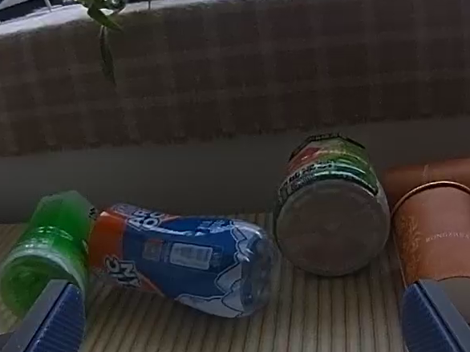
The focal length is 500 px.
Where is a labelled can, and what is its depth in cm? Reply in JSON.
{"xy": [330, 204], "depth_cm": 32.9}
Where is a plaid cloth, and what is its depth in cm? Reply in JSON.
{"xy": [273, 52], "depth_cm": 44.0}
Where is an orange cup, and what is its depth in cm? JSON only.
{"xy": [437, 219], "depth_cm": 29.6}
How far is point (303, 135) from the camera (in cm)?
46.8
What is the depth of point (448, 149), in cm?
46.1
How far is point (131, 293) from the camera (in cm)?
35.8
